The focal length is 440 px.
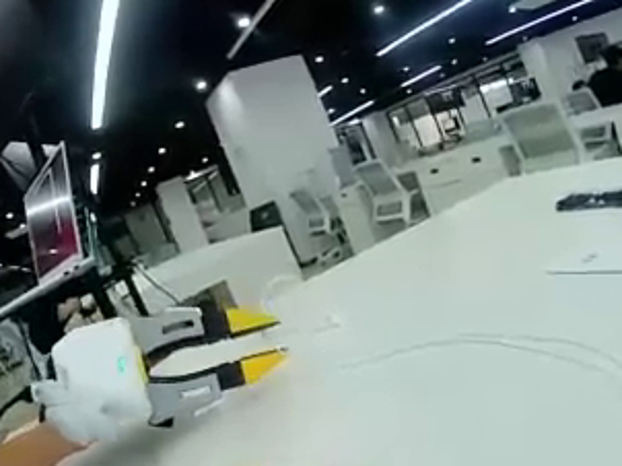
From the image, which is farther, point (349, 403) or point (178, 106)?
point (178, 106)

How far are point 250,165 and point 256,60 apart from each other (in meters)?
1.396

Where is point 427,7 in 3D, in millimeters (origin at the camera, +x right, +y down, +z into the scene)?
(1460, -2855, 4817)

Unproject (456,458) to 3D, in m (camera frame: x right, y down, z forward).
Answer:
(0.072, 0.107, 0.183)

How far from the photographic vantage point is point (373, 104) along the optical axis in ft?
17.992

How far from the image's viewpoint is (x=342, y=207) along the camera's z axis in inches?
157.39

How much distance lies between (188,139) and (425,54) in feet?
10.758

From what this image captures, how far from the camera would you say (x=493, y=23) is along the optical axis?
5.003 metres

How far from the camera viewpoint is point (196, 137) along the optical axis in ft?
17.657

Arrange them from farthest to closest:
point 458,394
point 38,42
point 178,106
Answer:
point 178,106 > point 38,42 > point 458,394

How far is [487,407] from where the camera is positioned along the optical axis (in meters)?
0.213

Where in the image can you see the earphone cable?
[600, 365]

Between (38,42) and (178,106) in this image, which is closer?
(38,42)

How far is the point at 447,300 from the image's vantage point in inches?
15.75

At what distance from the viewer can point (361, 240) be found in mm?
3933

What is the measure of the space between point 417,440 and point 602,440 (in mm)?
101

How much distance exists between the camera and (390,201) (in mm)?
3470

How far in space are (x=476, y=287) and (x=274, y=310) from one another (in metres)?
0.310
